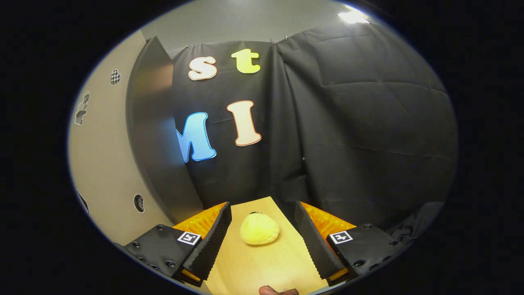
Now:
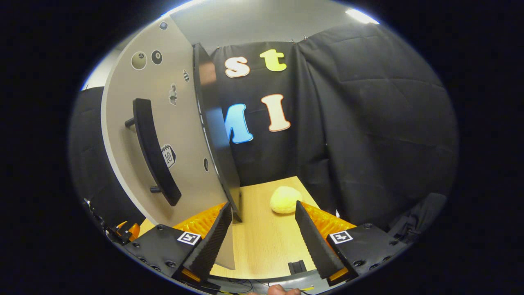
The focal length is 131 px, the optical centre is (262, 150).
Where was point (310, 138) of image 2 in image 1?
[284, 151]
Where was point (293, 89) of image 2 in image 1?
[266, 94]
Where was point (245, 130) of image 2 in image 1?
[206, 144]
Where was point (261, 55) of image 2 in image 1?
[233, 55]
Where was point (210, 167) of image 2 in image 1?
[147, 204]
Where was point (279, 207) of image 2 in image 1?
[251, 240]
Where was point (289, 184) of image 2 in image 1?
[261, 206]
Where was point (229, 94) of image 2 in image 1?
[190, 101]
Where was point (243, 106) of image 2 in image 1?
[204, 116]
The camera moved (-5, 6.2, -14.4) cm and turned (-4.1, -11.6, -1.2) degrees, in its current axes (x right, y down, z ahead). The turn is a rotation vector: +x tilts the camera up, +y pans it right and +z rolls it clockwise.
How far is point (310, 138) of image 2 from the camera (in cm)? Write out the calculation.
Match in image 1: (284, 151)
Lens distortion: small
Corrected for the turn = (284, 151) rotated by (4.1, 11.6, 1.2) degrees = (313, 142)
Parallax in y = 142 - 138 = 4 px, too small to triangulate
Estimated depth: about 94.4 cm
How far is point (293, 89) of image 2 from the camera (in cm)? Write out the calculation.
Match in image 1: (266, 94)
Lens distortion: too large to triangulate
Estimated depth: about 89.0 cm
